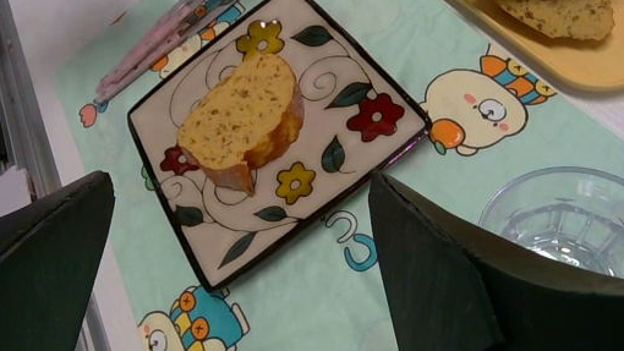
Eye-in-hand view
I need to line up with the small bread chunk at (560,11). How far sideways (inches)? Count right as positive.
8.4
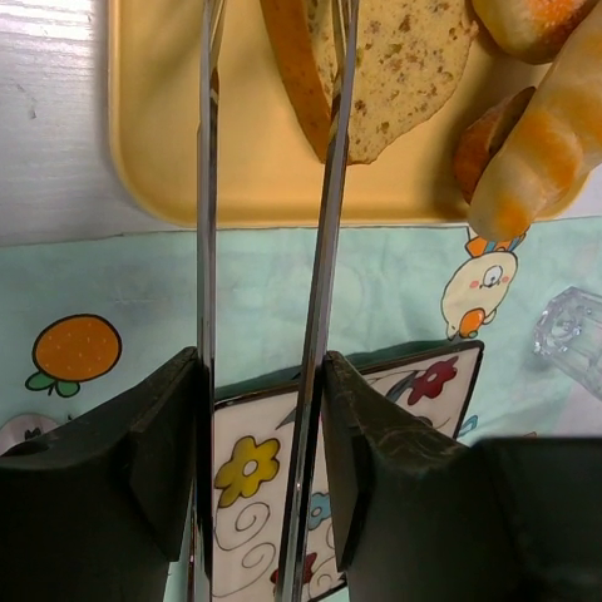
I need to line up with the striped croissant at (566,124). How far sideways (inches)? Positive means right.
5.2
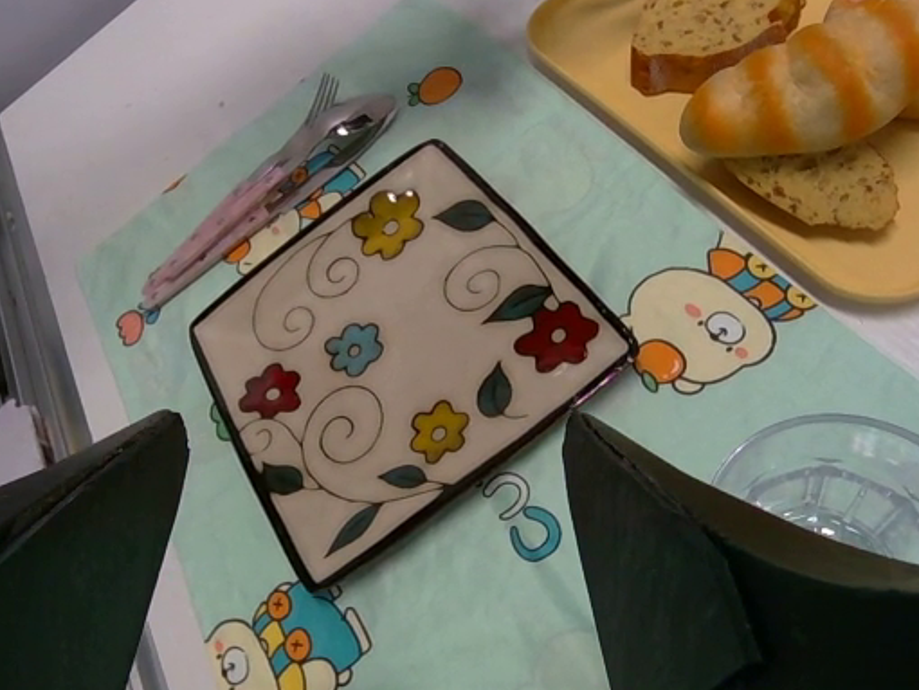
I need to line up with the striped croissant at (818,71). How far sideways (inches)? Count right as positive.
7.6
